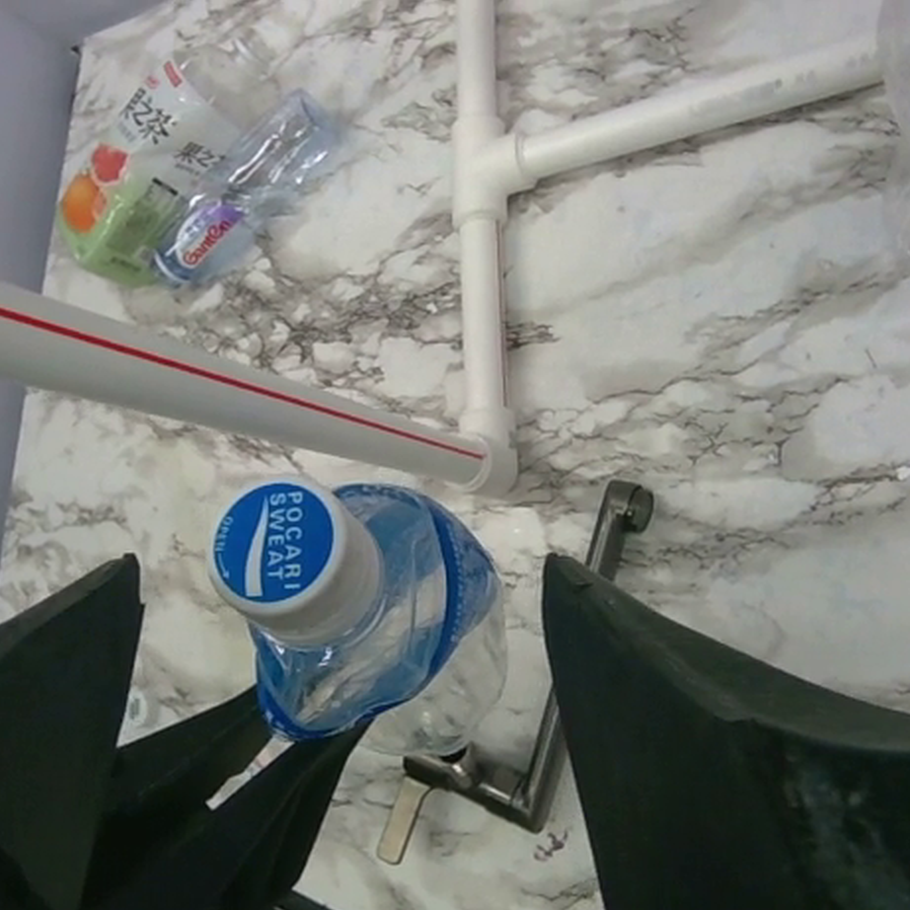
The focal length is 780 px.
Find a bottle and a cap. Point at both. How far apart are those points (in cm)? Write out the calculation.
Bottle: pixel (366, 589), depth ≈ 16.0 cm
Cap: pixel (295, 563), depth ≈ 14.5 cm
Gap in the image plane ≈ 1.5 cm
Depth gap = 16.0 - 14.5 = 1.5 cm
Total distance = √(gap in the image plane² + depth gap²) = √(1.5² + 1.5²) = 2.1 cm
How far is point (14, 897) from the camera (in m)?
0.10
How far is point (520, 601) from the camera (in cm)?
45.3
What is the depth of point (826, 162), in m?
0.39
